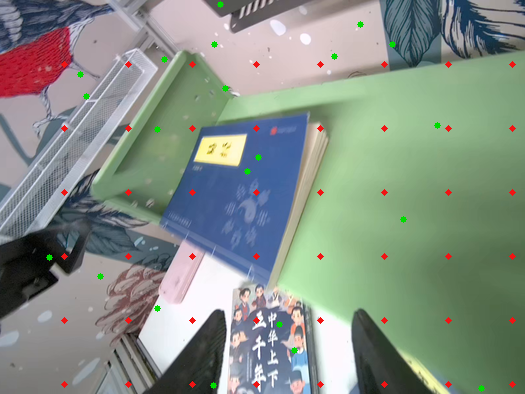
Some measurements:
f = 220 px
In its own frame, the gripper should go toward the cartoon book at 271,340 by 3 cm to the left and 32 cm down.
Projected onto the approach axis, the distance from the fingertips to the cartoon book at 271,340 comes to 19 cm.
